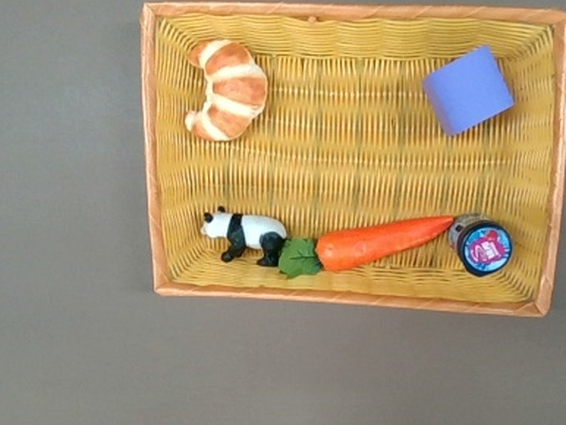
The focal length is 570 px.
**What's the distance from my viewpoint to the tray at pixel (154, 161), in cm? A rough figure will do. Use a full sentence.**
In camera coordinates, the tray at pixel (154, 161) has a depth of 58 cm.

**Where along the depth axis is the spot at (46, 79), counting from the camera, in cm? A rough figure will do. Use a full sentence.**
The camera sees the spot at (46, 79) at a depth of 64 cm.

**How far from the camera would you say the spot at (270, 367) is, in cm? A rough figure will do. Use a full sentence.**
The spot at (270, 367) sits 64 cm from the camera.

